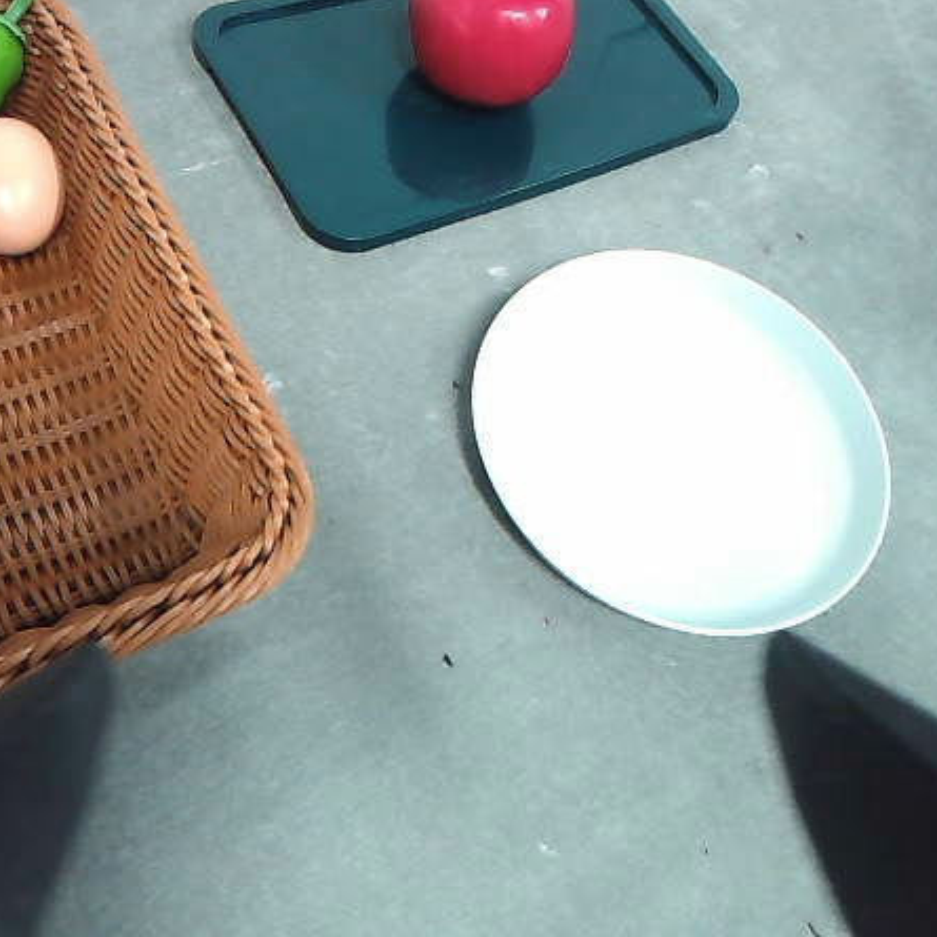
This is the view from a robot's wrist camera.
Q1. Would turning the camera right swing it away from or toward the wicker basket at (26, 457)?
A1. Away from

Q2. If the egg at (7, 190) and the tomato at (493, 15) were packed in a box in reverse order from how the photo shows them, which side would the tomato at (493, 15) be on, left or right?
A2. Left

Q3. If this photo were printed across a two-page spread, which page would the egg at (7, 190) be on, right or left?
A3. Left

